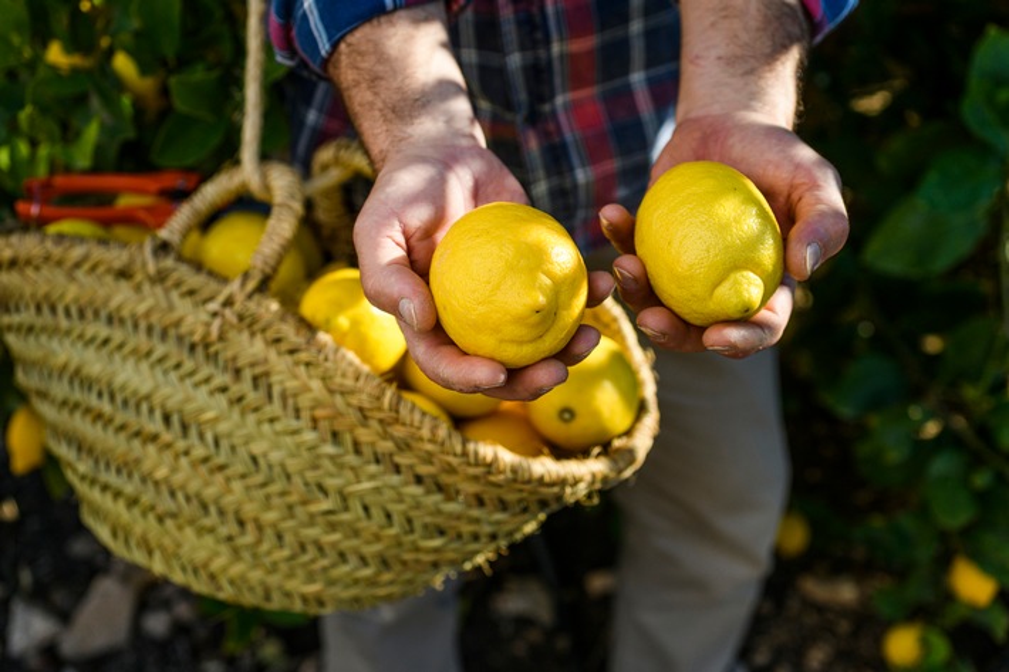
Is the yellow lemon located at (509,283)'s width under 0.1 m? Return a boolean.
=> true
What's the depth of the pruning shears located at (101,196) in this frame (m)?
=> 1.047 m
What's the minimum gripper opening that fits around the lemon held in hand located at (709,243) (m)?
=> 0.070 m
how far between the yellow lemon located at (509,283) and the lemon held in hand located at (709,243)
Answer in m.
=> 0.104 m
